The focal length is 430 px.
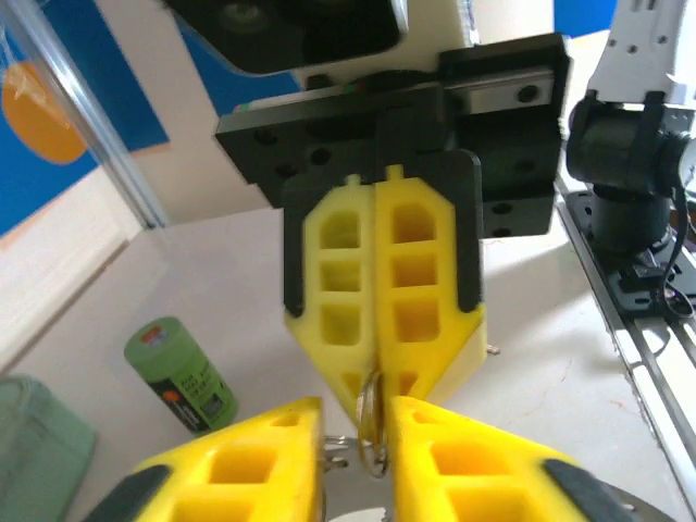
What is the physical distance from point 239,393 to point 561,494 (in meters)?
0.393

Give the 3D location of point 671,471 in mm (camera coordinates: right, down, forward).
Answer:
(198, 129, 259)

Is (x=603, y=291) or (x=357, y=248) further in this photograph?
(x=603, y=291)

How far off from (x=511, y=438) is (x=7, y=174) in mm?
794

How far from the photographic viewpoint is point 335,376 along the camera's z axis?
4.06 inches

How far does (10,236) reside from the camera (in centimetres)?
62.3

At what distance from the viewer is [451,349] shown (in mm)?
97

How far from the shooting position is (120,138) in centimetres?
79.8

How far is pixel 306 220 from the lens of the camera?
4.40 inches

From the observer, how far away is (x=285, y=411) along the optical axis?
83 mm

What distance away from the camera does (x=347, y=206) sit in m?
0.109

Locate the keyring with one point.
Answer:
[374, 429]

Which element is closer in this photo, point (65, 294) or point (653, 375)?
point (653, 375)

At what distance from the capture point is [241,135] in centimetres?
12.6

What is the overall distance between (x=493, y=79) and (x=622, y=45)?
11.37 inches

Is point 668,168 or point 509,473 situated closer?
point 509,473

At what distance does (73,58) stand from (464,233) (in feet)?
2.833

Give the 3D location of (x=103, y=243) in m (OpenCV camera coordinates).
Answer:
(-0.449, -0.032, 0.778)
